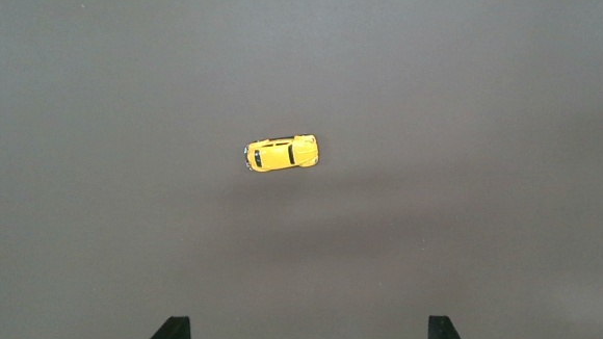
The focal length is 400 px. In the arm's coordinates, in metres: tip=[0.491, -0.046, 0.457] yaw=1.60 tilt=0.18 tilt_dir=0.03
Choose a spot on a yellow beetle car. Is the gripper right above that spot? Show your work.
Yellow beetle car: pixel (276, 154)
Where the gripper would land: (328, 131)
Gap right in the picture ≈ -0.078 m
Gap up in the picture ≈ -0.029 m
Picture right, in the arm's axes = (cos(yaw), sin(yaw)) = (cos(1.60), sin(1.60)) = (-0.029, 1.000)
Picture up, in the arm's axes = (-sin(yaw), cos(yaw)) = (-1.000, -0.029)
Move = gap right × picture right + gap up × picture up = -0.078 × (-0.029, 1.000) + (-0.029) × (-1.000, -0.029) = (0.031, -0.077) m
New position = tip + move = (0.491, -0.046) + (0.031, -0.077) = (0.522, -0.123) m
Length of the move = √(0.031² + (-0.077)²) = 0.083 m
Lined up (within 0.02 m)? 0.083 ≥ 0.02, so no
